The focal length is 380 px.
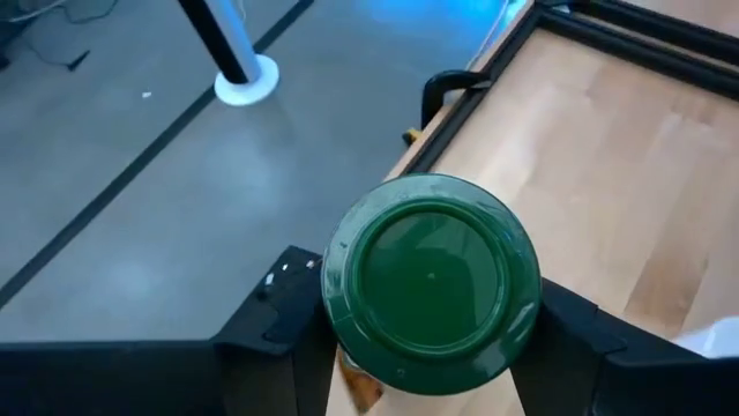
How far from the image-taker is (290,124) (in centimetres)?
155.6

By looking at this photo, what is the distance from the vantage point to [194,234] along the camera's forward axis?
139.2 cm

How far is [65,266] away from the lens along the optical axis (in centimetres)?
139.0

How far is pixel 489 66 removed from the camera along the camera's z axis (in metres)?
0.467

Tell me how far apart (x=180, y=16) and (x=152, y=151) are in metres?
0.835

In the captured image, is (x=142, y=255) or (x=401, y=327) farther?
(x=142, y=255)

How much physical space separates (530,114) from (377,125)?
1.096 meters

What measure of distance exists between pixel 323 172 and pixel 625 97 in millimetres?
1109

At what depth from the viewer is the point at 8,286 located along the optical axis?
138.3 centimetres

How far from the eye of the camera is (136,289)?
1325mm

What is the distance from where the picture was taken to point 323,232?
1.344m

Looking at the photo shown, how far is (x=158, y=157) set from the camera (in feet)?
5.101

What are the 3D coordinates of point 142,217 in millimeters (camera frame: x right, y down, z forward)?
(-896, 24, 1443)

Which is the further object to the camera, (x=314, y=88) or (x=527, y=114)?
(x=314, y=88)

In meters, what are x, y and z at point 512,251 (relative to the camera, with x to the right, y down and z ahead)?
(0.027, 0.008, 0.073)

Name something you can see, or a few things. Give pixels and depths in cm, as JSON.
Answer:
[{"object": "green lid", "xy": [431, 281], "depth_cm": 7.0}]

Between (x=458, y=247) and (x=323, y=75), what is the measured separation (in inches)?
67.14

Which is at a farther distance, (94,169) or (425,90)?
(94,169)
